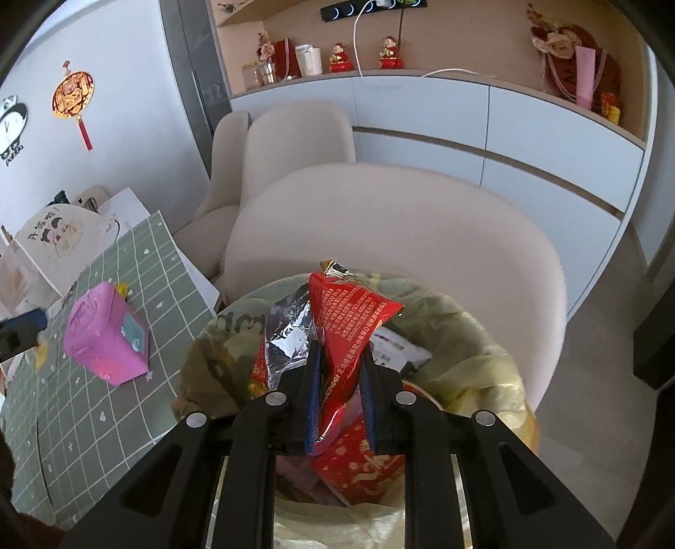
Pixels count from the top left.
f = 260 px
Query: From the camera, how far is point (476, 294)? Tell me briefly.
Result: Close to 190 millimetres.
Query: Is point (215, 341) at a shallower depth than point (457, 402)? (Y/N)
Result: N
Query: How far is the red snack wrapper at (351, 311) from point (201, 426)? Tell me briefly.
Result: roughly 79 millimetres
